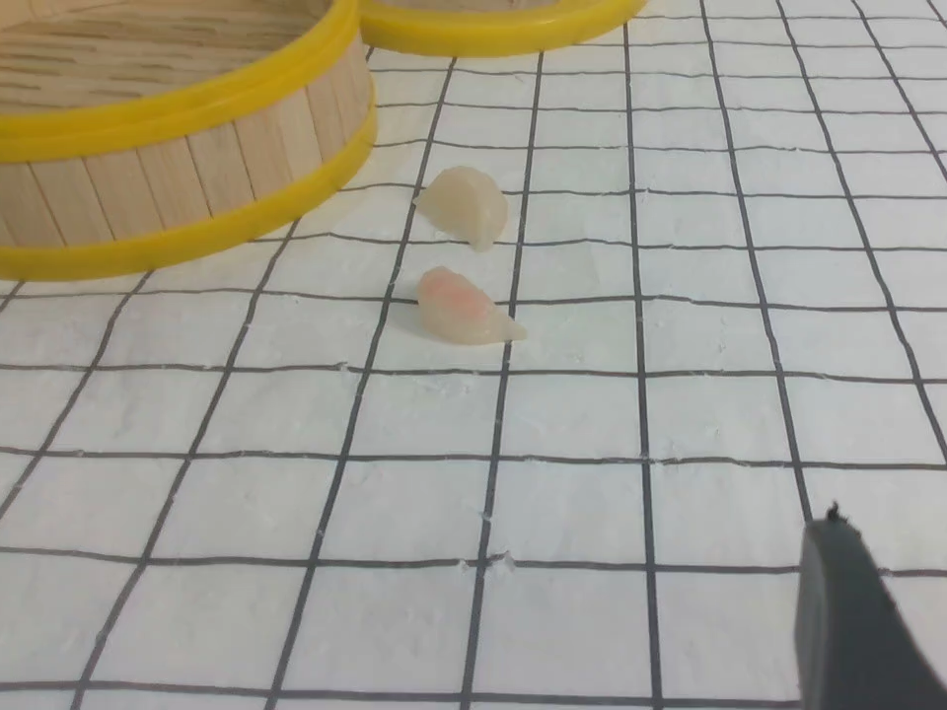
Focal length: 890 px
object length the pale pinkish crescent dumplings at (463, 314) - 3.7 centimeters.
breadth of the pale pinkish crescent dumplings at (463, 314) - 2.2 centimeters.
Euclidean the pale pinkish crescent dumplings at (463, 314)–the round bamboo steamer at (179, 186) - 12.4 centimeters.
